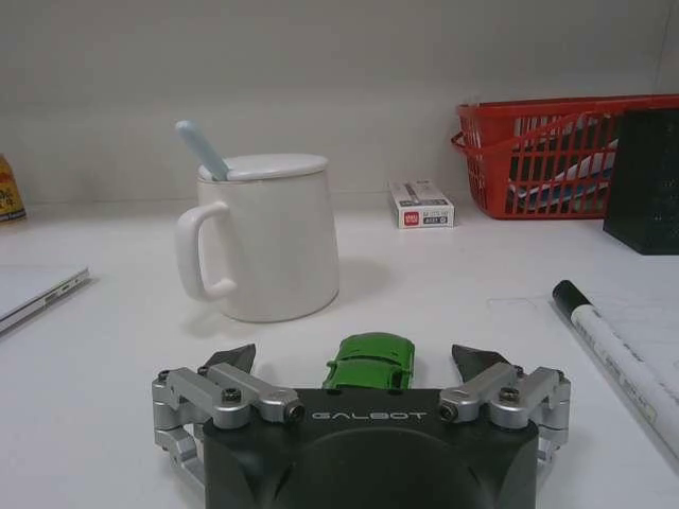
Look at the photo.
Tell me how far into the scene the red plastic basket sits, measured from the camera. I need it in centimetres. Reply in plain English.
The red plastic basket appears at a camera distance of 40.7cm.
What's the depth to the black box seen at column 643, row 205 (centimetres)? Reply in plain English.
The scene depth at the black box seen at column 643, row 205 is 33.0cm.
